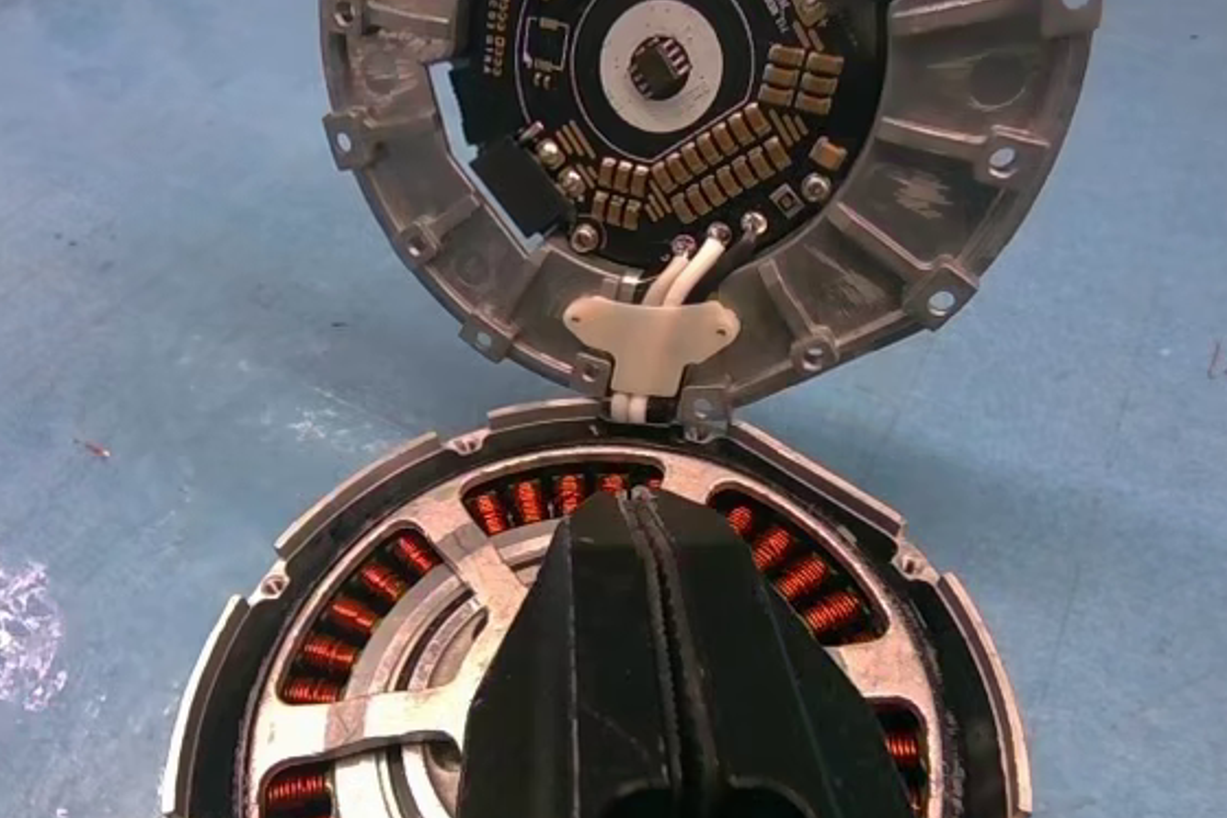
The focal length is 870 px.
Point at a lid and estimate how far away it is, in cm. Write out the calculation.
Position in the image: (772, 115)
Edge pixels: (338, 164), (1050, 164)
Size in pixels = 1050 - 338 = 712 px
True size ≈ 9.1 cm
Depth = focal length * true size / size in pixels = 870 * 9.1 / 712 = 11.1 cm
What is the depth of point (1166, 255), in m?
0.200
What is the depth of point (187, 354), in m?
0.196
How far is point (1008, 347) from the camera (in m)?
0.183
